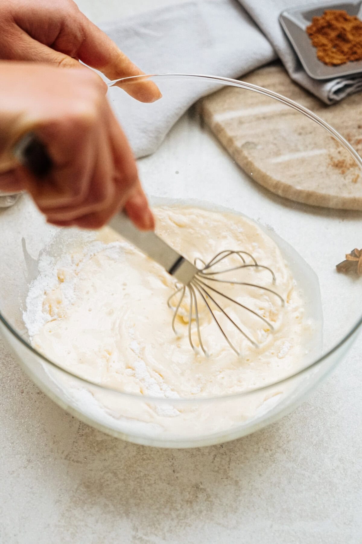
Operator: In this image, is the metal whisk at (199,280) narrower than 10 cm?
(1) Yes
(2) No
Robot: (1)
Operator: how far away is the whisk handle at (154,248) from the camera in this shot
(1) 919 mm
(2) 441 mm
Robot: (2)
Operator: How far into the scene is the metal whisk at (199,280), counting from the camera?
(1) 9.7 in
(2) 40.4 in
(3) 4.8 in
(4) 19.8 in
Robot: (4)
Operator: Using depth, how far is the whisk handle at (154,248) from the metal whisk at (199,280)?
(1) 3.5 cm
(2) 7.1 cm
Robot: (2)
